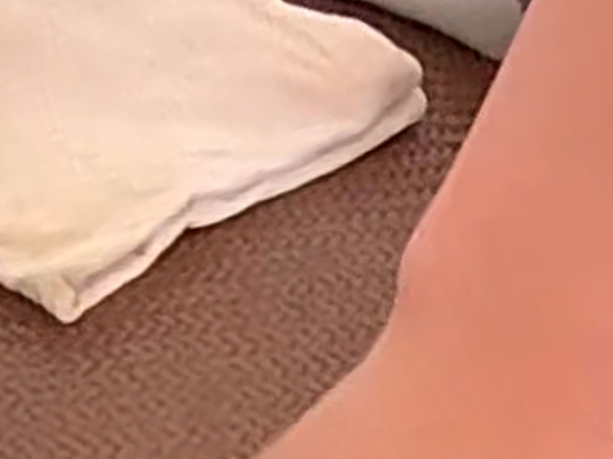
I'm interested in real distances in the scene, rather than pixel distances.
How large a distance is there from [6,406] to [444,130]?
205mm

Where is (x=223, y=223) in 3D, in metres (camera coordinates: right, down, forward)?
(-0.028, -0.002, 0.429)

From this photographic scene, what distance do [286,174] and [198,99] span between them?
44 mm

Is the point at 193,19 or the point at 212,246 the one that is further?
the point at 193,19

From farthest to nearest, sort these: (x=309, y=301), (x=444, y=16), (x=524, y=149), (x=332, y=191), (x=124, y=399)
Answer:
(x=444, y=16) > (x=332, y=191) > (x=309, y=301) > (x=124, y=399) > (x=524, y=149)

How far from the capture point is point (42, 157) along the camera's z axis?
0.425m

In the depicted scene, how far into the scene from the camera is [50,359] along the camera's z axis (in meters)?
0.378

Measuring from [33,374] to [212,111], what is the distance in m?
0.126

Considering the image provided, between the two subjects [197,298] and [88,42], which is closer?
[197,298]

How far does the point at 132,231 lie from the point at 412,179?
0.361ft

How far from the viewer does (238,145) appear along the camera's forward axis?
0.442 m

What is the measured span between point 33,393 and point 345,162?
0.149 m

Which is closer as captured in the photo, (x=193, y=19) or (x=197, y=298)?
(x=197, y=298)

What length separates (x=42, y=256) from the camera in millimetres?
395

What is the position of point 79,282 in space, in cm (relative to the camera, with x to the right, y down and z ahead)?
(-6.9, 1.6, 39.0)

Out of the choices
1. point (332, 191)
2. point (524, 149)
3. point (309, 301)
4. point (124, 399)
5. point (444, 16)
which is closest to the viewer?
point (524, 149)

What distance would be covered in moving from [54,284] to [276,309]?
6.9 cm

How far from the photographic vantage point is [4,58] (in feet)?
1.500

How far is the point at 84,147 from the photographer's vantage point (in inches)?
17.02

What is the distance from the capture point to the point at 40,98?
17.64 inches

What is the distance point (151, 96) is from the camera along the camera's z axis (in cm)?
45.7

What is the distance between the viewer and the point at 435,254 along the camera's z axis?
0.862 ft

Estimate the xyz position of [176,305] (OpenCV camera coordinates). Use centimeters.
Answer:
(-4.0, 2.4, 39.9)
